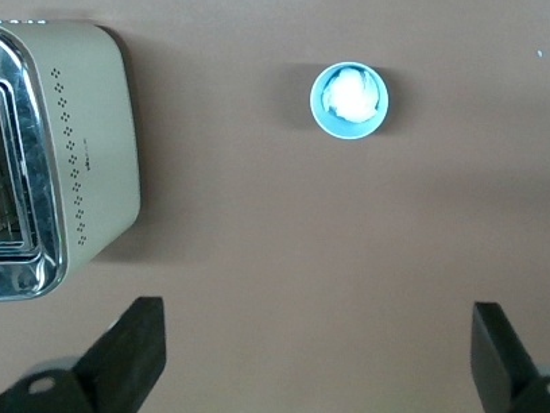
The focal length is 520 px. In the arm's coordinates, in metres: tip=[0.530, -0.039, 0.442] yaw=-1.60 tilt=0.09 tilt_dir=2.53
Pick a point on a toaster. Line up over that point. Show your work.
Toaster: pixel (28, 96)
Going straight down, the gripper lands at: (360, 134)
Gap right in the image ~ -0.272 m
Gap up in the image ~ 0.053 m
Image right, in the arm's axes = (cos(yaw), sin(yaw)) = (cos(-1.60), sin(-1.60)) = (-0.029, -1.000)
Image up, in the arm's axes = (-sin(yaw), cos(yaw)) = (1.000, -0.029)
Move = gap right * image right + gap up * image up = -0.272 * (-0.029, -1.000) + 0.053 * (1.000, -0.029) = (0.061, 0.270) m
Goal = tip + move = (0.530, -0.039) + (0.061, 0.270) = (0.591, 0.231) m
Distance to move = sqrt(0.061**2 + 0.270**2) = 0.277 m
Lined up to begin with (within 0.02 m)? 0.277 >= 0.02, so no
